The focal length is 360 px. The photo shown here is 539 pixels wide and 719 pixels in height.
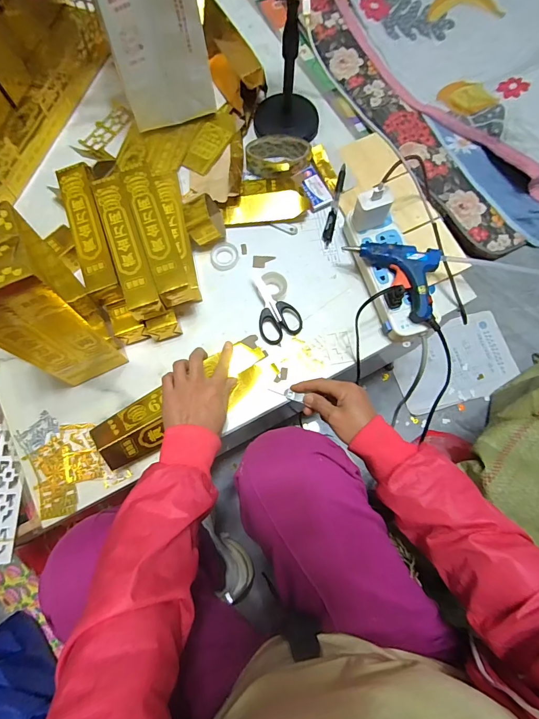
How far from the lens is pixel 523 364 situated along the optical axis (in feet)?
2.951

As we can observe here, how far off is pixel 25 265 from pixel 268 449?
0.284 m

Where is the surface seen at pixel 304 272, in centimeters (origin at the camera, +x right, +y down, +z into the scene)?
(5.2, -13.0, 56.2)

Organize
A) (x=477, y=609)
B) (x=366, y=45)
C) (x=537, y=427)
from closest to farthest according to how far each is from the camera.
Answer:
(x=477, y=609)
(x=537, y=427)
(x=366, y=45)

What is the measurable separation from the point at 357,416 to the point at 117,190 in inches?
17.37

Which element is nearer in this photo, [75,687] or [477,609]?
[75,687]

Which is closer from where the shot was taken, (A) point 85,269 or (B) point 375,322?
(A) point 85,269

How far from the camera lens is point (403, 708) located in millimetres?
221

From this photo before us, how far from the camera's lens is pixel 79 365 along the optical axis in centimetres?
47.7

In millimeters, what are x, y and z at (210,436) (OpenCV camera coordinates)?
(-73, 96, 439)

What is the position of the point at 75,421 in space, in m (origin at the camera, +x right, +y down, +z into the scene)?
(-0.281, 0.091, 0.510)

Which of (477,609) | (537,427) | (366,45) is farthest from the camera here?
(366,45)

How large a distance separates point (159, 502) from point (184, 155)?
1.836 ft

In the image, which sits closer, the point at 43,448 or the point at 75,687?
the point at 75,687

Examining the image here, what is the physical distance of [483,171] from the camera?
990mm

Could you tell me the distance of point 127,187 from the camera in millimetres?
507

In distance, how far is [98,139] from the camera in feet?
2.096

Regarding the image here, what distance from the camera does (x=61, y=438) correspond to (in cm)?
49.9

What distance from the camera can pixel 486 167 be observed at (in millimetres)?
989

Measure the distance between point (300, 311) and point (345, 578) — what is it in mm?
347

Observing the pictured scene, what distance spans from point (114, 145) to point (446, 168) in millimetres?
823

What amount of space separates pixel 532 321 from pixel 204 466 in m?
0.916

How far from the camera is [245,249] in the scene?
0.581 metres
